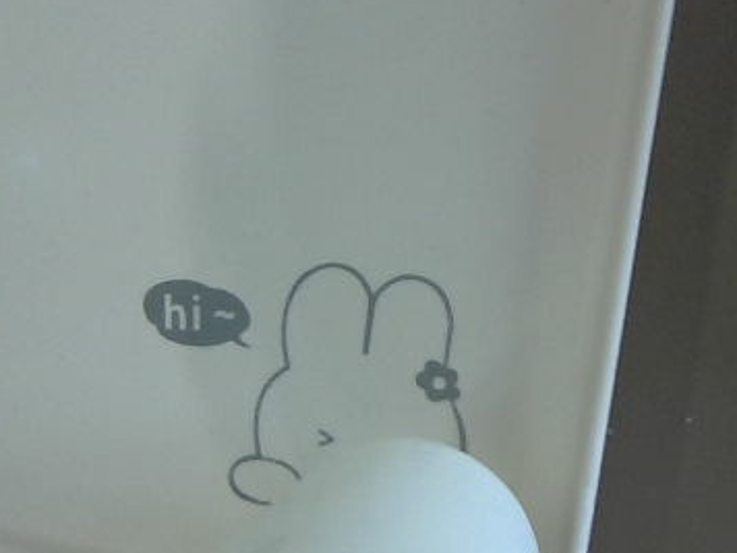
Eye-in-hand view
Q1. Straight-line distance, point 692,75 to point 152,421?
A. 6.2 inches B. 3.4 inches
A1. A. 6.2 inches

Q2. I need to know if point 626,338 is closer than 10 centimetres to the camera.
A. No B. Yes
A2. A. No

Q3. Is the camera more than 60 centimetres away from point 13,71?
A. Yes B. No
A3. B. No

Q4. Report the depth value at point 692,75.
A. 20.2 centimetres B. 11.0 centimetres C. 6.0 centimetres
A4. A. 20.2 centimetres

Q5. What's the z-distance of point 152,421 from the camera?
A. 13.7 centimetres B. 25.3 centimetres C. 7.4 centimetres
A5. B. 25.3 centimetres

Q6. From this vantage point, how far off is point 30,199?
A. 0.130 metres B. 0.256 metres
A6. B. 0.256 metres

